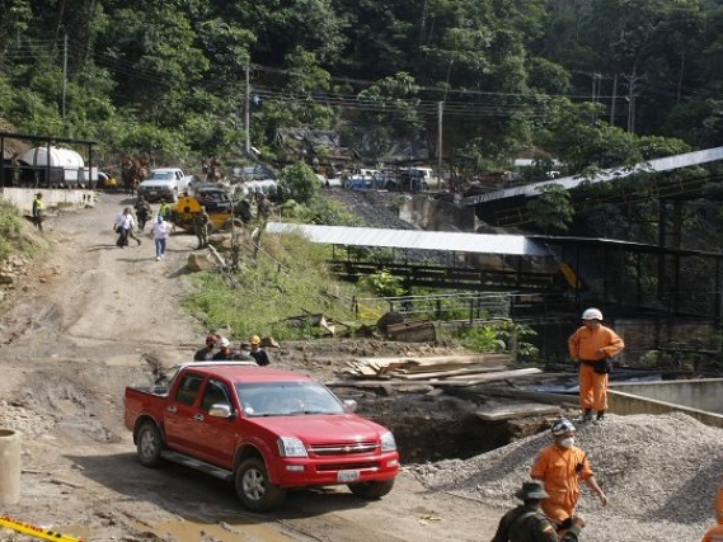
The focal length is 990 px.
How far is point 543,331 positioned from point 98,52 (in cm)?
4432

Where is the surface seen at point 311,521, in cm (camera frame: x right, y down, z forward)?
(-56, 283, 1116)

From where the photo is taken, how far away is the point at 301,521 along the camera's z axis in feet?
36.6

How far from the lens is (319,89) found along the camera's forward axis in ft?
252

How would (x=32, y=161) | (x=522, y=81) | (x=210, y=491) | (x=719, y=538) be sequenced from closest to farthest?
(x=719, y=538)
(x=210, y=491)
(x=32, y=161)
(x=522, y=81)

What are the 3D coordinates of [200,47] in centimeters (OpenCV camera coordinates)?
(-1209, -1676, 7367)

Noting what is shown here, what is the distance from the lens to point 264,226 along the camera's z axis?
110ft

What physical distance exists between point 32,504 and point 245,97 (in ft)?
191

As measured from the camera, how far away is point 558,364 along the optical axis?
22875 millimetres

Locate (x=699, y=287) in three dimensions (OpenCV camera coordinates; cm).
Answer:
(1672, 82, 4978)

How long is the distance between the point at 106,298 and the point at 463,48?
190 feet

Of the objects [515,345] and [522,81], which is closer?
[515,345]

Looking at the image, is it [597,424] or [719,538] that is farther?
[597,424]

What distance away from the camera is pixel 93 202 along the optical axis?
42037 mm

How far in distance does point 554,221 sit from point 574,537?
129ft

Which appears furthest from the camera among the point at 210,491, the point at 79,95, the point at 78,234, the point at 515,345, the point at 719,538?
the point at 79,95

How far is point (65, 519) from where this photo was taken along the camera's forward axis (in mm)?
10504

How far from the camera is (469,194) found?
199 ft

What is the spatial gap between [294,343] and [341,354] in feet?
4.61

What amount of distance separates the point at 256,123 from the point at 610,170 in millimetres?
30348

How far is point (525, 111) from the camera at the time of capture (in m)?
77.3

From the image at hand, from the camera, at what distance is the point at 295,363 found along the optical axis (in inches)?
899

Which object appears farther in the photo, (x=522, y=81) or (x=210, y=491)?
(x=522, y=81)
